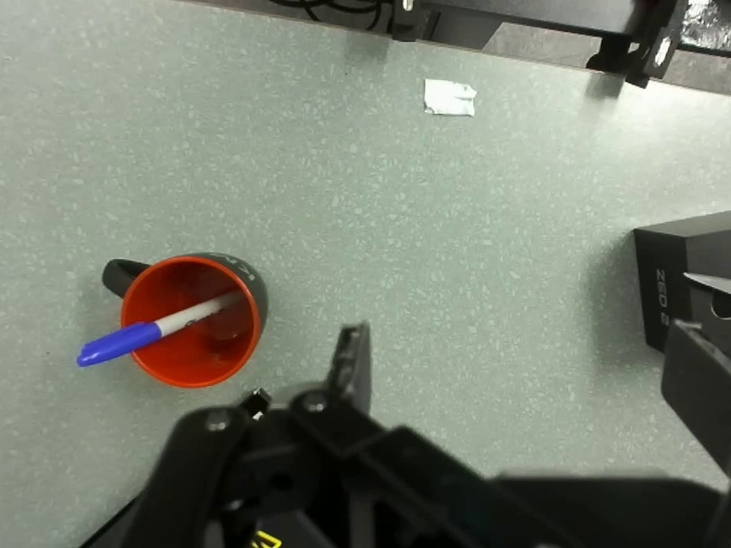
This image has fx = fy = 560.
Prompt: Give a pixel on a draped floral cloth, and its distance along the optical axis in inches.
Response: Not in this picture

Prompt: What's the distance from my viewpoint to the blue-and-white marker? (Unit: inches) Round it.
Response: 15

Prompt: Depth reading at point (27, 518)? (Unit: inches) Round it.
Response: 19

